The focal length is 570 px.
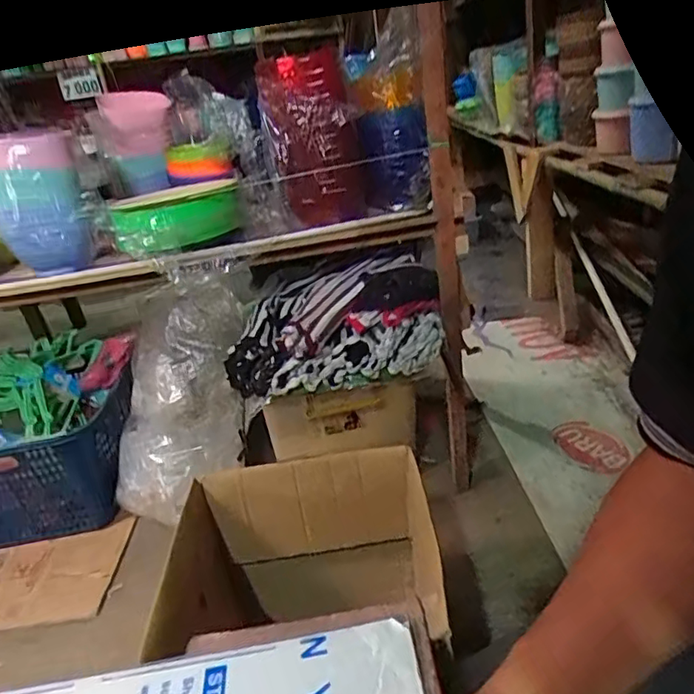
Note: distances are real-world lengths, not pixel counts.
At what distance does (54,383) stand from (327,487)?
34.06 inches

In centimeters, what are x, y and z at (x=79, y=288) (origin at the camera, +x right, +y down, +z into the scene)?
(-50.6, -11.1, 108.3)

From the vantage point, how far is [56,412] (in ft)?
4.67

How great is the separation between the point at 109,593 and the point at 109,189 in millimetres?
862

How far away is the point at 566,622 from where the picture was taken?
353 mm

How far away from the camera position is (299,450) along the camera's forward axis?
4.484 feet

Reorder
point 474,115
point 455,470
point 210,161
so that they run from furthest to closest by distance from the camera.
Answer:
point 474,115 > point 455,470 > point 210,161

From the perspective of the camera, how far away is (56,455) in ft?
4.12

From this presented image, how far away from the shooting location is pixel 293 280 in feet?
4.52

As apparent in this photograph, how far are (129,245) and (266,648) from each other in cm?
74.0

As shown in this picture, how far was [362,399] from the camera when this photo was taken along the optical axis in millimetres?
1276

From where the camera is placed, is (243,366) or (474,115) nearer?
(243,366)

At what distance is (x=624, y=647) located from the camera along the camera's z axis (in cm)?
33.7

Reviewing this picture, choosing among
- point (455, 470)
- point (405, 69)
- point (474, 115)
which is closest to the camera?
point (405, 69)

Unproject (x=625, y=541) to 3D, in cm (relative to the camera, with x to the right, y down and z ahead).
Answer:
(17.8, 12.5, 36.7)

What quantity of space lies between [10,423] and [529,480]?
4.206 feet

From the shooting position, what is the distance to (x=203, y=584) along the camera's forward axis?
0.81m

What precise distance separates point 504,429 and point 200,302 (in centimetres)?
89.9

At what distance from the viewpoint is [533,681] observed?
336 millimetres

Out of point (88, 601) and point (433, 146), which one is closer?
point (433, 146)

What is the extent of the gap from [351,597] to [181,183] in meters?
0.84

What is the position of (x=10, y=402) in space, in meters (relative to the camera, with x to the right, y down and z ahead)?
(-0.840, 0.138, 1.432)

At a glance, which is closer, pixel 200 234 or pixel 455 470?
pixel 200 234
